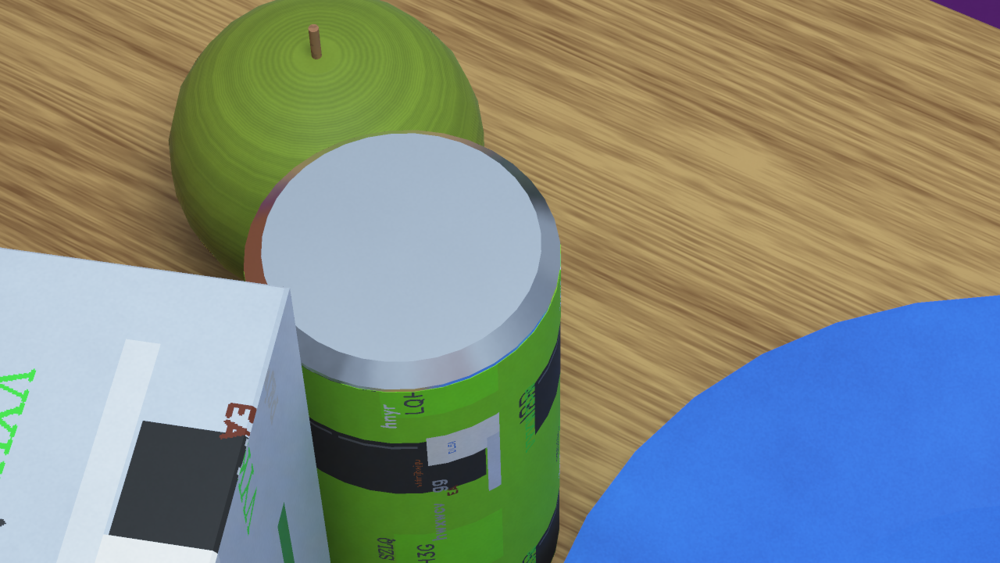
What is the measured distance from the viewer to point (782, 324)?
658 millimetres

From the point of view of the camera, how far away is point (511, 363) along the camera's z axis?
1.698 ft

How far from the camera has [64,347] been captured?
46.3cm

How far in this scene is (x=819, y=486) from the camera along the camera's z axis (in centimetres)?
61.9

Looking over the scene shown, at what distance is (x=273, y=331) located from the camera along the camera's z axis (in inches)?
18.28

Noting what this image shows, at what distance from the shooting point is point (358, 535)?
56.3cm

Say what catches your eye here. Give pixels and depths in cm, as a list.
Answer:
- can (423,346): 51.0 cm

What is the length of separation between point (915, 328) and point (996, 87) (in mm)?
99

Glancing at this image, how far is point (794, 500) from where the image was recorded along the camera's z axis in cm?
61.7

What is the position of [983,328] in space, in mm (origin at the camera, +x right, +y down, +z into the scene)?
(121, 12, 636)

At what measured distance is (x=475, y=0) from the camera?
2.371ft

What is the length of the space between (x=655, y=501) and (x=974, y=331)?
0.310ft

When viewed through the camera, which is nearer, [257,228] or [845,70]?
[257,228]

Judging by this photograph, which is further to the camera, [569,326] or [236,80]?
[569,326]

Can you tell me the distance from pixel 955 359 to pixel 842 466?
4.1 centimetres

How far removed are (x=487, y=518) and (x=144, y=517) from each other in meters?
0.13

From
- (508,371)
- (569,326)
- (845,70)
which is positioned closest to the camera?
(508,371)

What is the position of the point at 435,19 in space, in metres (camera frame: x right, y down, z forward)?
(-0.018, -0.074, 0.719)
